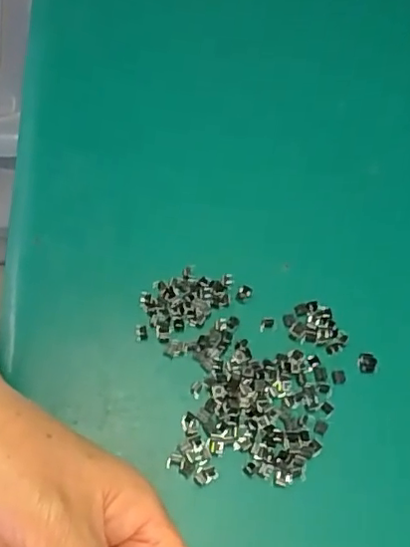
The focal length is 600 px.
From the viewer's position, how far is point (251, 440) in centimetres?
30.6

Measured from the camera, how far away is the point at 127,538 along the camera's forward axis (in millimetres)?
205

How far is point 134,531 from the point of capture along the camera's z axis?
8.12 inches

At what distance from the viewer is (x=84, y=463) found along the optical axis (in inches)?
8.06

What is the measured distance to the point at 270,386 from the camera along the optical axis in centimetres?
31.9

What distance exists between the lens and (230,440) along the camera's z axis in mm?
305

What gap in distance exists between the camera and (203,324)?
1.107 feet
